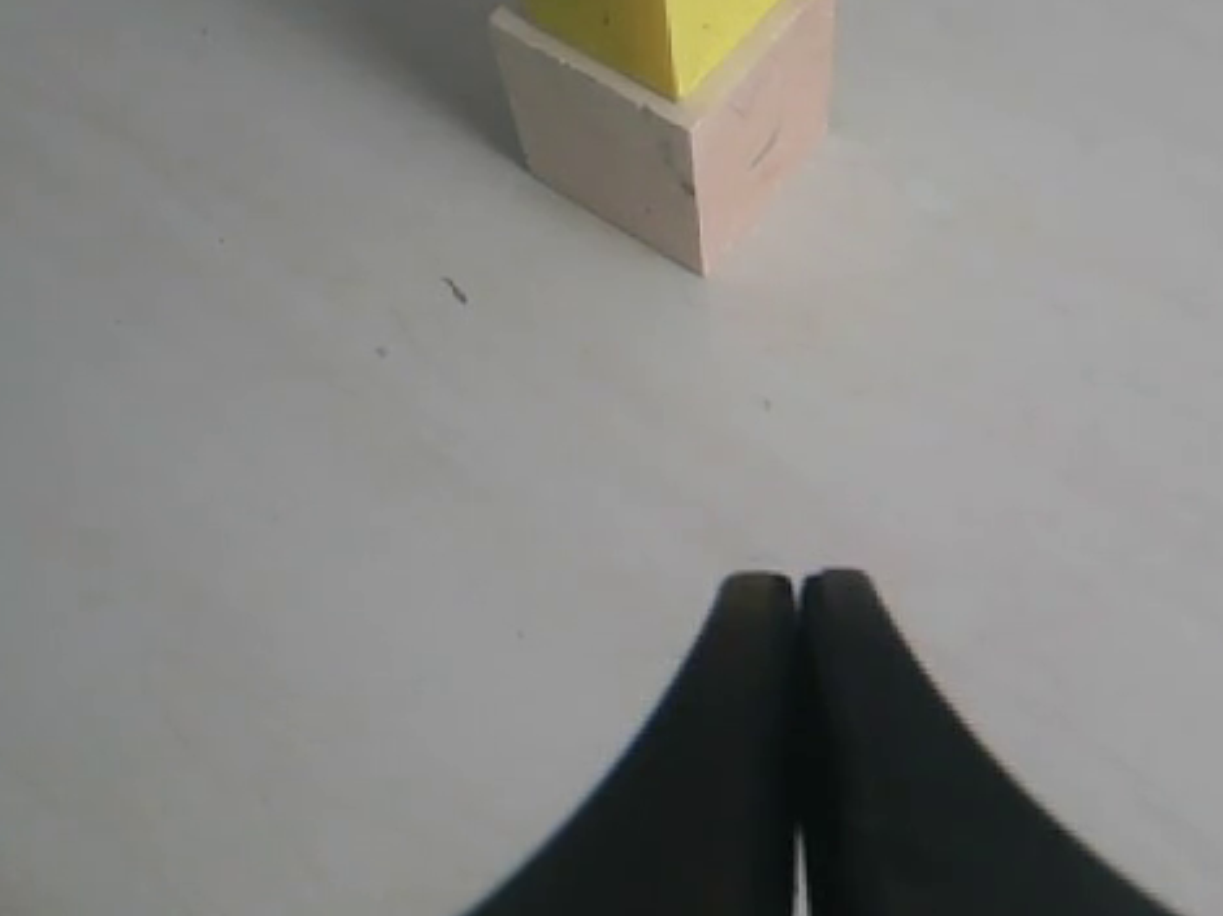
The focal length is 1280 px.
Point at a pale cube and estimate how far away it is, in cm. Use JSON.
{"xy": [670, 128], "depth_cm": 38.1}
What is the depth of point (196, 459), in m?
0.41
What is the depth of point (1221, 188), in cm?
46.3
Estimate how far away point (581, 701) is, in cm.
36.9
